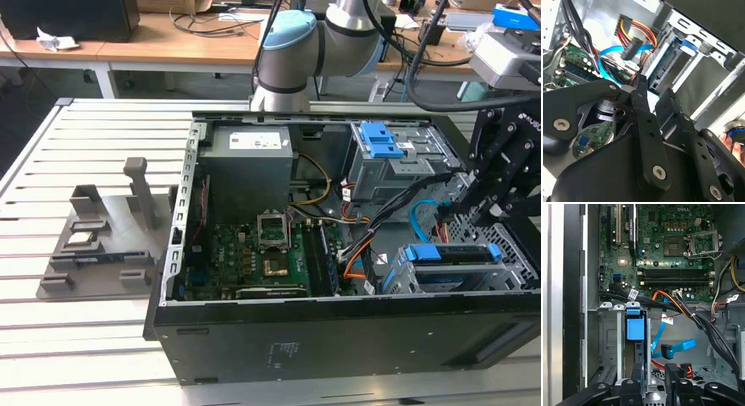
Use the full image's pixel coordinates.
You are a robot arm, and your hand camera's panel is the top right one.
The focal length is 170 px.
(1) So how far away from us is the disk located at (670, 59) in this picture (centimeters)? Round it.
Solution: 20
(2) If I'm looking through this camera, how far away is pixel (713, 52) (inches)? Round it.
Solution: 7
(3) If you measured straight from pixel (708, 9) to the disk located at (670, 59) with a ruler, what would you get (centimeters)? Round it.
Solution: 6
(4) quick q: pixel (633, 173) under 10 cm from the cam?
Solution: yes
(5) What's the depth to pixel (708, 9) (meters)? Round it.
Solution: 0.15
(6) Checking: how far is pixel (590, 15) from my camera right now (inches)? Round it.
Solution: 12
